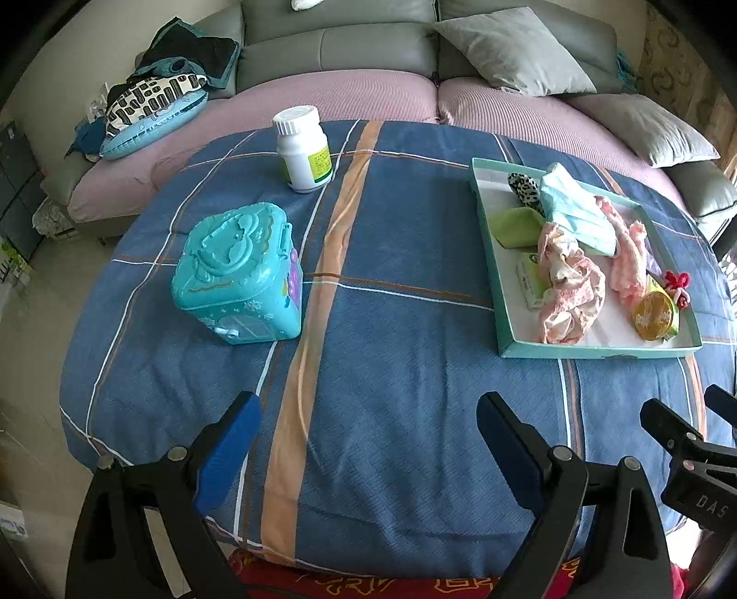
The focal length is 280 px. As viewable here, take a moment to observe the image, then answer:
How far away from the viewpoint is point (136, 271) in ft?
0.862

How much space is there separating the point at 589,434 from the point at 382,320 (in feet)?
0.634

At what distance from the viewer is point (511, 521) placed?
0.133 m

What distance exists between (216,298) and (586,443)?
0.909 feet

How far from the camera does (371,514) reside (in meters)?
0.146

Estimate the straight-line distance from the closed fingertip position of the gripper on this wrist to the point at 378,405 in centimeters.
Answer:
5.9

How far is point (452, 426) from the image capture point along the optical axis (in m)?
0.172

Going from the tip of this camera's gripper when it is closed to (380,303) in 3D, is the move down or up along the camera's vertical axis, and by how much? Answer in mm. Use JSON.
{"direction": "up", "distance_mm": 45}

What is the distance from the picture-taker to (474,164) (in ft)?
0.920

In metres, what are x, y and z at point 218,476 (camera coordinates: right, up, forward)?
(-0.046, -0.049, 0.068)

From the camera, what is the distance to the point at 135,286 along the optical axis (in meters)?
0.251

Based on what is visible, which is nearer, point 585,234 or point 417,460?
point 417,460

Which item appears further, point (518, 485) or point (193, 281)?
point (193, 281)

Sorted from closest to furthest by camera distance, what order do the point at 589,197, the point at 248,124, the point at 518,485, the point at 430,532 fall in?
the point at 518,485 → the point at 430,532 → the point at 589,197 → the point at 248,124

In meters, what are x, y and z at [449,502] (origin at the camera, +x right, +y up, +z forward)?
(0.052, -0.118, 0.146)

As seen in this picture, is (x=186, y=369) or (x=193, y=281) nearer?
(x=193, y=281)

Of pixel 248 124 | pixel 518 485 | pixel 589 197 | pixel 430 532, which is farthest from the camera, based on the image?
pixel 248 124

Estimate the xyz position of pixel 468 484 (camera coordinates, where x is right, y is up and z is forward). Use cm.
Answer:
(6.6, -10.8, 15.1)

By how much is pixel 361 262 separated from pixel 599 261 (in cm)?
26.2

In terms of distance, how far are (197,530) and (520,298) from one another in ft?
0.826

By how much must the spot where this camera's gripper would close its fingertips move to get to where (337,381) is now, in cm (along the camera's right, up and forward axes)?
(-2.0, -1.0, 6.4)

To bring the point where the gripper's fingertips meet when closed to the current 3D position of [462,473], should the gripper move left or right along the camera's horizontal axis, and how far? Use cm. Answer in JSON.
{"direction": "right", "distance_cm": 6.2}

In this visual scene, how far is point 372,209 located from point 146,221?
339 mm

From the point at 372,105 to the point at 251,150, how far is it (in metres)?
0.279

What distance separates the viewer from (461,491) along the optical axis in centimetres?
14.9

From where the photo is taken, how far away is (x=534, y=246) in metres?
0.240

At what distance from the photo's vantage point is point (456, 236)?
0.255 m
